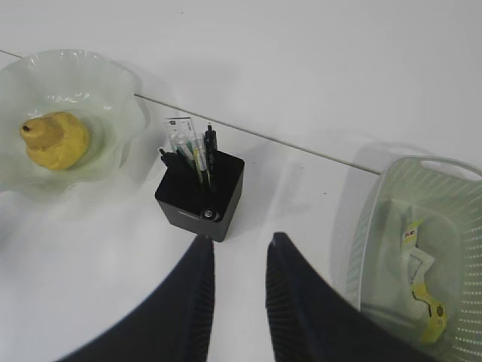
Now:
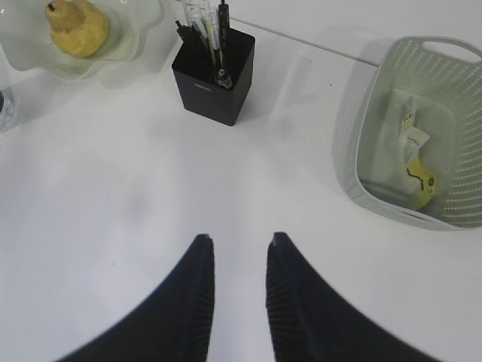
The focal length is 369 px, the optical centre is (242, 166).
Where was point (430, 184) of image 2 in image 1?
[439, 314]
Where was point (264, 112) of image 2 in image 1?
[256, 225]
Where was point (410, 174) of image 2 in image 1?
[415, 298]
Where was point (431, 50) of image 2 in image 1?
[429, 168]
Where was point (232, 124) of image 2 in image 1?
[221, 240]
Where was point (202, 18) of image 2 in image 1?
[188, 143]
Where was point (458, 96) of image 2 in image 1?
[459, 208]
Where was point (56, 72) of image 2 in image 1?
[30, 192]
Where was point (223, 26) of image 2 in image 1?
[210, 152]
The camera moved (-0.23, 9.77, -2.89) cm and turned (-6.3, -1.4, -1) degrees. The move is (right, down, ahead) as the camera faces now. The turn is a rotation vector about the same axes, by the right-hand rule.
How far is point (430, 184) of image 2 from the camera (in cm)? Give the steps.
Match in image 1: (439, 314)
Lens distortion: small
Corrected for the turn = (439, 314) rotated by (6.3, 1.4, 1) degrees = (441, 274)
Disparity in y = 274 - 184 = 90 px
Pixels from centre = 274 - 166 = 108 px
Depth = (focal length * move down - pixels from centre * move ahead) / disparity = (369 * 9.77 - 108 * (-2.89)) / 90 = (3605.13 - (-312.12)) / 90 = 3917.25 / 90 = 43.5 cm
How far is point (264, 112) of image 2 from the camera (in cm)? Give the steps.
Match in image 1: (256, 225)
Lens distortion: small
Corrected for the turn = (256, 225) rotated by (6.3, 1.4, 1) degrees = (264, 184)
Disparity in y = 184 - 112 = 72 px
Pixels from centre = 184 - 166 = 18 px
Depth = (focal length * move down - pixels from centre * move ahead) / disparity = (369 * 9.77 - 18 * (-2.89)) / 72 = (3605.13 - (-52.02)) / 72 = 3657.15 / 72 = 50.8 cm
